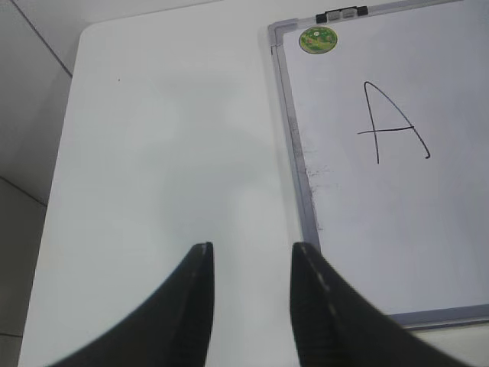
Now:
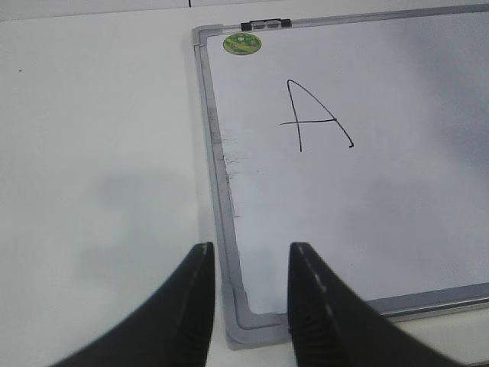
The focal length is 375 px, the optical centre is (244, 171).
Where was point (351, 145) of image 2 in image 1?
[428, 156]
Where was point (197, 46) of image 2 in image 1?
[274, 46]
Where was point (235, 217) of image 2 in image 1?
[319, 229]
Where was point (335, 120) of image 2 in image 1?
[412, 128]
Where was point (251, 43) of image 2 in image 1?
[327, 38]
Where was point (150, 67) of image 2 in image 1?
[231, 73]
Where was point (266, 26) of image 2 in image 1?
[341, 16]
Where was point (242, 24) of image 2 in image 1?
[317, 16]
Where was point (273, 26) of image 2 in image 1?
[349, 15]
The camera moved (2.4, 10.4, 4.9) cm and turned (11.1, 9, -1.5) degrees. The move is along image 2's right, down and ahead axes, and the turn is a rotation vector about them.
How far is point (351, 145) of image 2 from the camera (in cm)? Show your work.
Match in image 1: (428, 156)
Lens distortion: small
With the camera's turn undone = (428, 156) rotated by (-11.1, -9, 1.5) degrees = (361, 232)
Disparity in y = 232 - 145 = 87 px
Pixels from centre = 232 - 171 = 61 px
Depth = (focal length * move down - pixels from centre * move ahead) / disparity = (375 * 10.4 - 61 * 4.9) / 87 = (3900 - 298.9) / 87 = 3601.1 / 87 = 41.4 cm
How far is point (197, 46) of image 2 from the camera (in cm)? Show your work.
Match in image 1: (274, 46)
Lens distortion: small
With the camera's turn undone = (274, 46) rotated by (-11.1, -9, 1.5) degrees = (217, 123)
Disparity in y = 123 - 46 = 77 px
Pixels from centre = 123 - 171 = -48 px
Depth = (focal length * move down - pixels from centre * move ahead) / disparity = (375 * 10.4 - (-48) * 4.9) / 77 = (3900 - (-235.2)) / 77 = 4135.2 / 77 = 53.7 cm
